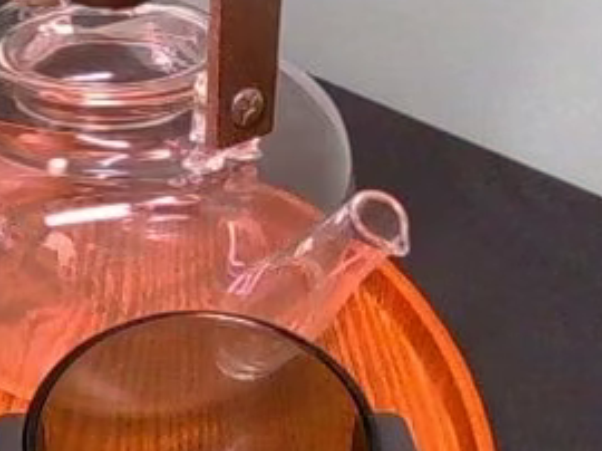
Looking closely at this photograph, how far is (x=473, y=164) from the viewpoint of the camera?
41.5 centimetres

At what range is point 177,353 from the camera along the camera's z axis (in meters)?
0.19

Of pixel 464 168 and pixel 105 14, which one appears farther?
pixel 464 168

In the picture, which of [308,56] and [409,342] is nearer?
[409,342]

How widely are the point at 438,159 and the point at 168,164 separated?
0.21 m

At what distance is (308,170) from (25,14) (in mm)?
97

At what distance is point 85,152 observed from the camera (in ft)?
0.74

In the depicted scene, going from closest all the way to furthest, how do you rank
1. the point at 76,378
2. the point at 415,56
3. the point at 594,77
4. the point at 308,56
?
1. the point at 76,378
2. the point at 594,77
3. the point at 415,56
4. the point at 308,56

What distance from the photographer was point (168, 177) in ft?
0.74

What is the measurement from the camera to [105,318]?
230mm

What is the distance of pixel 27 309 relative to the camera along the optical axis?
232 millimetres

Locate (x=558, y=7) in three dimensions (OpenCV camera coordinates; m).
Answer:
(0.108, -0.093, 0.389)

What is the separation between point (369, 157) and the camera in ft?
1.36

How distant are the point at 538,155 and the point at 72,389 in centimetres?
29.4

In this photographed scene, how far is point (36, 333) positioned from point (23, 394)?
0.080ft

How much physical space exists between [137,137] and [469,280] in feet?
0.51

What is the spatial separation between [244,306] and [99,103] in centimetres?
6.5

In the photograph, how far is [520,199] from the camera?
1.273 feet

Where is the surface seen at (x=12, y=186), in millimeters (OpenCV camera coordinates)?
(-78, -10, 228)

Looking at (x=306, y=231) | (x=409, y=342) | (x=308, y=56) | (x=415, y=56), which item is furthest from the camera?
(x=308, y=56)

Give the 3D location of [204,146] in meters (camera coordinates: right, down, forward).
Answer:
(-0.025, -0.021, 0.226)

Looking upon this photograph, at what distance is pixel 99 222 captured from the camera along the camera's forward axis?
0.23 metres

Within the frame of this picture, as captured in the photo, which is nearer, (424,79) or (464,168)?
(464,168)
